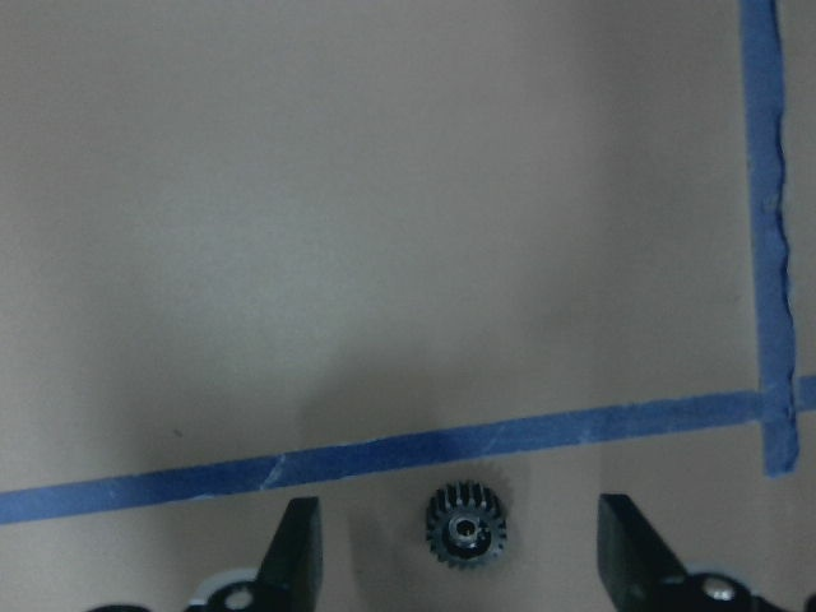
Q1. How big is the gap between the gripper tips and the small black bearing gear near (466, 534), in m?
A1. 0.008

